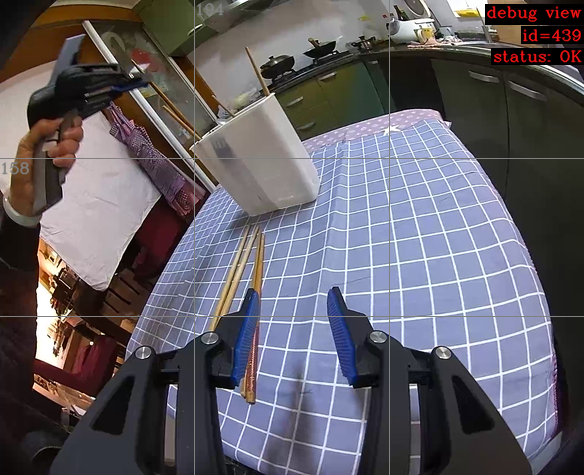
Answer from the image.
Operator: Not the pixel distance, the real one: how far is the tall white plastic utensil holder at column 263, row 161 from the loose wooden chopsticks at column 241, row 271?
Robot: 148 mm.
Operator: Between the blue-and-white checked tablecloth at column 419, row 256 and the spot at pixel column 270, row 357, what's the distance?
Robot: 167 mm.
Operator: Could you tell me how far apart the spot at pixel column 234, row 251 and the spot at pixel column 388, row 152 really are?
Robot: 287 mm.
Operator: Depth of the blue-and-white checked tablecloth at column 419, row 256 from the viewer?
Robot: 180 mm.
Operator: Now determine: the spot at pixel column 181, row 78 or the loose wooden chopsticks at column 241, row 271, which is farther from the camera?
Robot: The spot at pixel column 181, row 78.
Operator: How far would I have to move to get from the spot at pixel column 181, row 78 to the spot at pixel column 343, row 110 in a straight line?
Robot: 1388 mm.
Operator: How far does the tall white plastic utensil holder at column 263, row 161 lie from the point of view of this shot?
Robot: 281 mm.
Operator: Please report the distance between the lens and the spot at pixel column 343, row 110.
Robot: 1496 mm.
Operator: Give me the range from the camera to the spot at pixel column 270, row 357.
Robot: 191 mm.
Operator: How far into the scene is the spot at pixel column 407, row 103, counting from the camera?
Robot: 1017 mm.
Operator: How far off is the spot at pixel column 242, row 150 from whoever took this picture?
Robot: 273 mm.
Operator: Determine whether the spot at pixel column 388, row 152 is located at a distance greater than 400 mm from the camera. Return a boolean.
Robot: False
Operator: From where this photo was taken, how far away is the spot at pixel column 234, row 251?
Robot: 341 mm.
